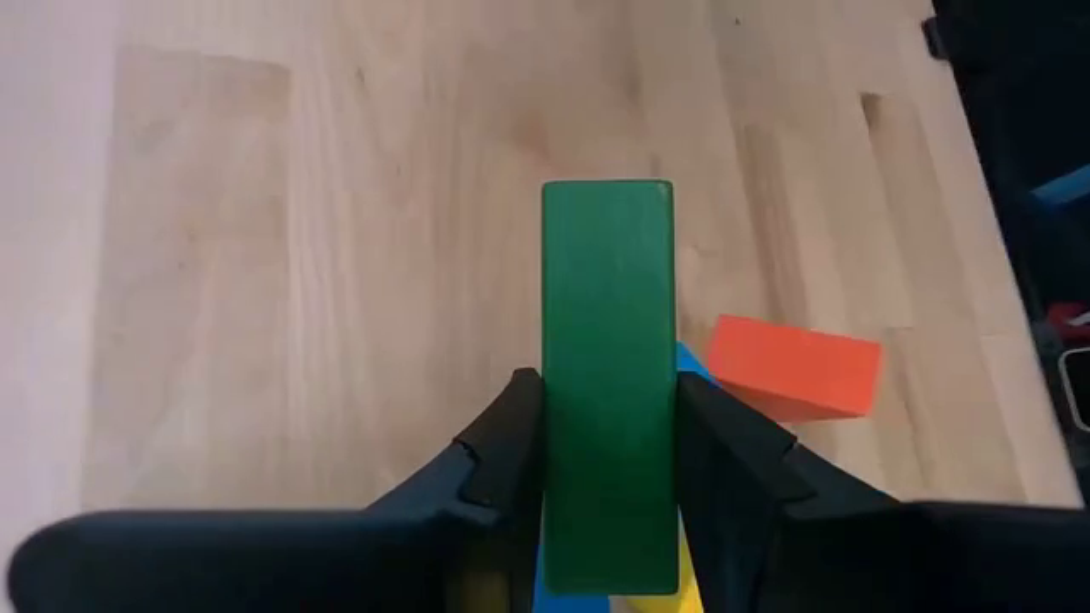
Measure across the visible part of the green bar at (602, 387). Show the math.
Real size ≈ 2.2 cm
Endpoints: (546, 388), (674, 387)
Size in the image = √((674 - 546)² + (388 - 387)²) = 128 px
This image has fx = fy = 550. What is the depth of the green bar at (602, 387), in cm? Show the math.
Distance = focal length × real size / size in the image = 550 × 2.2 / 128 = 9.5 cm
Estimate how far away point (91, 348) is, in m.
0.146
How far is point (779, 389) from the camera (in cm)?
20.0
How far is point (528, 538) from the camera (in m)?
0.078
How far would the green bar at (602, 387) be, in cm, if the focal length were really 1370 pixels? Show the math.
Distance = focal length × real size / size in the image = 1370 × 2.2 / 128 = 23.5 cm
